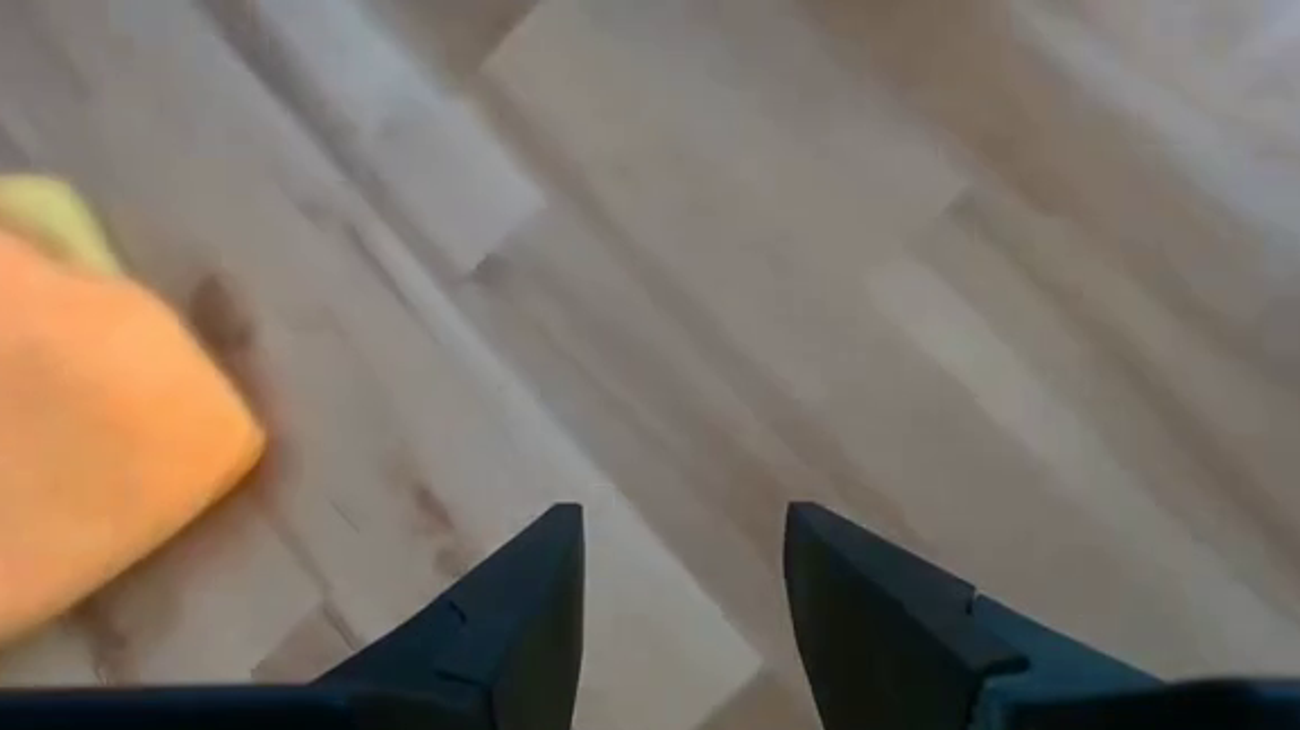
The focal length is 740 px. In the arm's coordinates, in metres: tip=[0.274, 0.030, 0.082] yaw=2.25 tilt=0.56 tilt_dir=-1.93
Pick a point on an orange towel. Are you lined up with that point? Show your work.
Orange towel: pixel (78, 430)
Spot straight below the gripper: (770, 515)
Gap right in the picture ≈ -0.197 m
Gap up in the picture ≈ 0.024 m
Picture right, in the arm's axes = (cos(yaw), sin(yaw)) = (cos(2.25), sin(2.25)) = (-0.628, 0.778)
Picture up, in the arm's axes = (-sin(yaw), cos(yaw)) = (-0.778, -0.628)
Move = gap right × picture right + gap up × picture up = -0.197 × (-0.628, 0.778) + 0.024 × (-0.778, -0.628) = (0.105, -0.168) m
New position = tip + move = (0.274, 0.030) + (0.105, -0.168) = (0.379, -0.138) m
Length of the move = √(0.105² + (-0.168)²) = 0.198 m
Lined up (within 0.02 m)? 0.198 ≥ 0.02, so no
